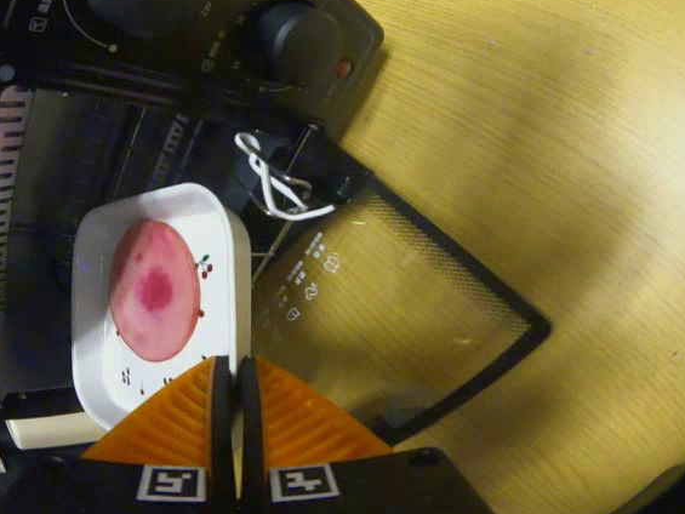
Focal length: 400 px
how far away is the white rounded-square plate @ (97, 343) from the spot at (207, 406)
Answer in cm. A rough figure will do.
14 cm
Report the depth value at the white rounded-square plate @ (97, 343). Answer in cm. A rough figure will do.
20 cm
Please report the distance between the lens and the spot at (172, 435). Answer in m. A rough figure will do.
0.09 m
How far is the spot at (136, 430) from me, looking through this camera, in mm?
89 mm
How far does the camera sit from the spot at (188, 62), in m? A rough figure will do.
0.11 m
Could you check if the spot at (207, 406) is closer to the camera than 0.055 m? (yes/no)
no
